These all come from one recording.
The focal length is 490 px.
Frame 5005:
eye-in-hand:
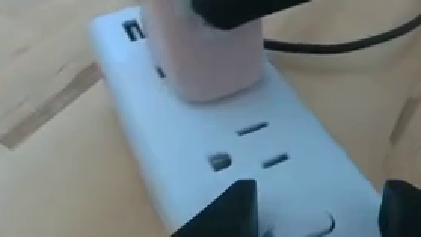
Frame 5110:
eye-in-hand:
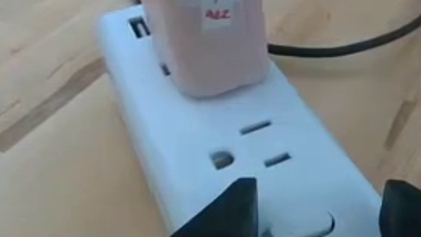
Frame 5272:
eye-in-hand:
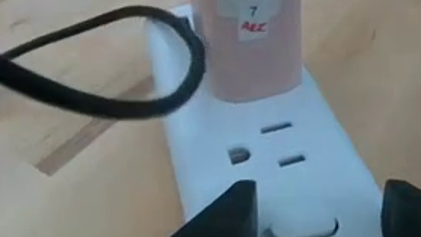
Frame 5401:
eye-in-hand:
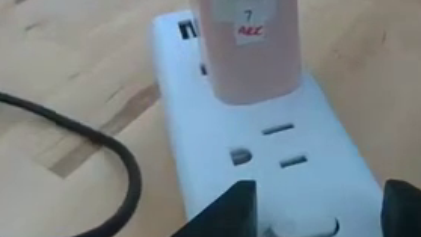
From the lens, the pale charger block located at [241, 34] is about 0.127 metres away.
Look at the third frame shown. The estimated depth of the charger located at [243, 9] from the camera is 0.124 metres.
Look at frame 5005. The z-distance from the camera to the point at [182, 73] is 0.133 metres.
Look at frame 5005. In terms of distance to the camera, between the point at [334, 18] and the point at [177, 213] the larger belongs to the point at [334, 18].
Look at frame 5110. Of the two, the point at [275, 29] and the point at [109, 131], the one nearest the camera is the point at [109, 131].
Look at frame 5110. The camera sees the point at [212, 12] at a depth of 0.122 metres.
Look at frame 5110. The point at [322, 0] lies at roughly 0.241 metres from the camera.
